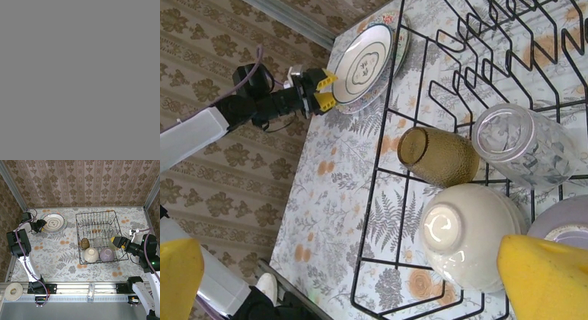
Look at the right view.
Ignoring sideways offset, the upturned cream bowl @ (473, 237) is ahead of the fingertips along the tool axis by 14.1 cm.
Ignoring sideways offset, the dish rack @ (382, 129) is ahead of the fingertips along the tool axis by 29.3 cm.
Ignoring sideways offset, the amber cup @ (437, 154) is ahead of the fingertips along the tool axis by 22.5 cm.
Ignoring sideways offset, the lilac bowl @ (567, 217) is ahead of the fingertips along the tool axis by 10.3 cm.
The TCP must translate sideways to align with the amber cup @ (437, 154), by 10.3 cm to the right.
